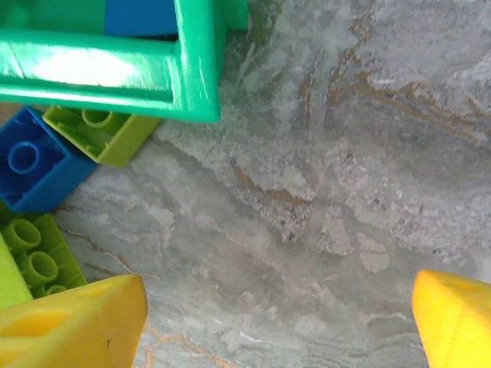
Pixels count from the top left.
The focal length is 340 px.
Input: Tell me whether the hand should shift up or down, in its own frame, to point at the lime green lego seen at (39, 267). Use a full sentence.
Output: In the gripper's frame, the vertical direction toward the lime green lego seen at (39, 267) is down.
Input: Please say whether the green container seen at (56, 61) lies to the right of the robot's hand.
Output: no
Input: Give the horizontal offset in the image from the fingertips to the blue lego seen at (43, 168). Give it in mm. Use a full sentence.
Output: To be in line with the blue lego seen at (43, 168), the fingertips should slide 96 mm left.
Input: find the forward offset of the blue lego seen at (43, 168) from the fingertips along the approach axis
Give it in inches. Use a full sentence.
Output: Ignoring sideways offset, the blue lego seen at (43, 168) is ahead of the fingertips along the approach axis by 2.1 in.
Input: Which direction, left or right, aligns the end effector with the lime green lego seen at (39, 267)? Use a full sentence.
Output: In this image, the lime green lego seen at (39, 267) sits on the gripper's left.
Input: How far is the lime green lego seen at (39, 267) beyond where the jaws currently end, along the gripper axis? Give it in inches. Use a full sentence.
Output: Along where the gripper points, the separation between its tips and the lime green lego seen at (39, 267) is 1.3 in.
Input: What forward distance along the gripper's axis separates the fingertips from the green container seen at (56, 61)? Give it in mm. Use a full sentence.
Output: Measured along the approach axis, the fingertips are short of the green container seen at (56, 61) by 55 mm.
